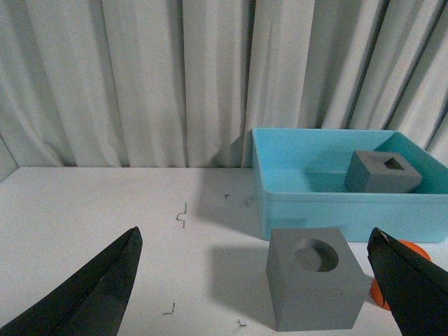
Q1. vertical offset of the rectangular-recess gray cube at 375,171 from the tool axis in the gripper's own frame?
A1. 16.5 cm down

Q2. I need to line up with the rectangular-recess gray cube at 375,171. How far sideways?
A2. 24.8 cm right

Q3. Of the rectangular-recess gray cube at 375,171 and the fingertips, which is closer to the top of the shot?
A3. the rectangular-recess gray cube at 375,171

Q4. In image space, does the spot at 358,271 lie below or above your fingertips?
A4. below

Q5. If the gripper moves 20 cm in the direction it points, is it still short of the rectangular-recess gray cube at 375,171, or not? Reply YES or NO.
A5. YES

